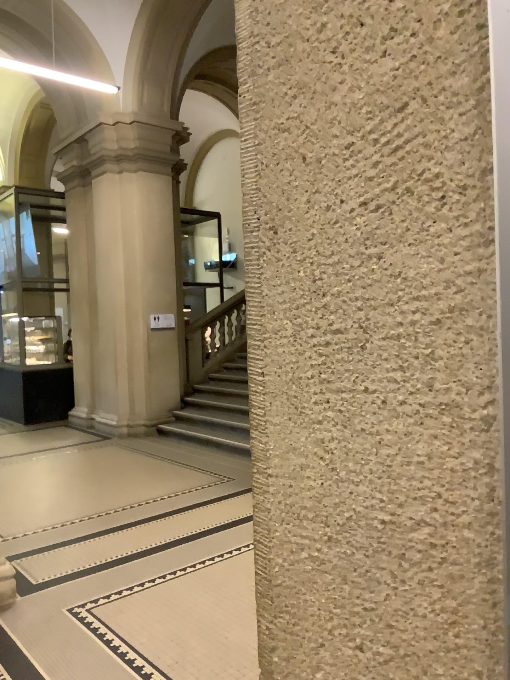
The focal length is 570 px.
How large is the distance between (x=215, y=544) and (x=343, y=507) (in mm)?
4044

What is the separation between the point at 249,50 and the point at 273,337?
215 millimetres

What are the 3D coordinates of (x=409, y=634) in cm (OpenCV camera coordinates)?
(9, 18, 34)

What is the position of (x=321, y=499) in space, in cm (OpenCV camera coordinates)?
(5, 11, 39)

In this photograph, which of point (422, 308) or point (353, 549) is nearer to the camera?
point (422, 308)

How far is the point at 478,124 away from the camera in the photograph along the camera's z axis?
0.96 ft

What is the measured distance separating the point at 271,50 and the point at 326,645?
0.42 metres

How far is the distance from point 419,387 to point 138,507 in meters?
5.00

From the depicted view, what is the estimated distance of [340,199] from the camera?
0.36m

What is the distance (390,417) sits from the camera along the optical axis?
341mm

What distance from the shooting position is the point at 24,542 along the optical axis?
13.9 feet

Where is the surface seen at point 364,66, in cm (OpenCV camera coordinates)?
(7, -16, 34)

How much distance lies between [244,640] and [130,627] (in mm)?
642

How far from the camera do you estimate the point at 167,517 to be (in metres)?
4.70

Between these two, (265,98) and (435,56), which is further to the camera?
(265,98)

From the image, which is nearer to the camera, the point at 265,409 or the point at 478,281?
the point at 478,281

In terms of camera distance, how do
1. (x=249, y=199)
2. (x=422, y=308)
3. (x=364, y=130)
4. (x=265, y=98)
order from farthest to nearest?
(x=249, y=199) → (x=265, y=98) → (x=364, y=130) → (x=422, y=308)

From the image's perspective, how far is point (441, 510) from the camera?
0.32 m

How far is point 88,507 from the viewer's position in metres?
4.98

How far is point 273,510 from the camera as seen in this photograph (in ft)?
1.38

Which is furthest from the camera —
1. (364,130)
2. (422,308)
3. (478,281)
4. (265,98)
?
(265,98)

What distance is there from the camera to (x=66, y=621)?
10.4 ft

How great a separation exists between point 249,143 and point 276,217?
7cm
